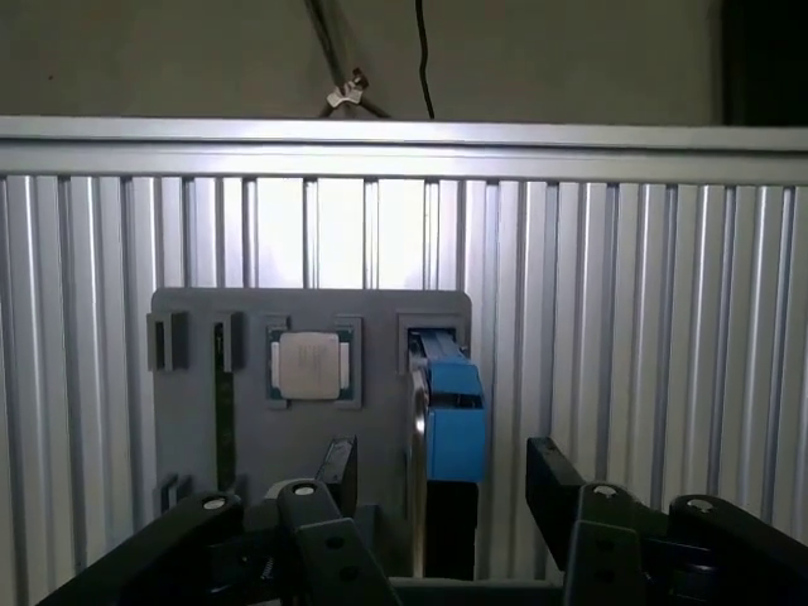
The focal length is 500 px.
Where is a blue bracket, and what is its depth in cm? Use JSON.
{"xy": [458, 409], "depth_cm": 17.5}
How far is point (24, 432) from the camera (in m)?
0.33
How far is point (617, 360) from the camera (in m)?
0.34
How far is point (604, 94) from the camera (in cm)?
107.7
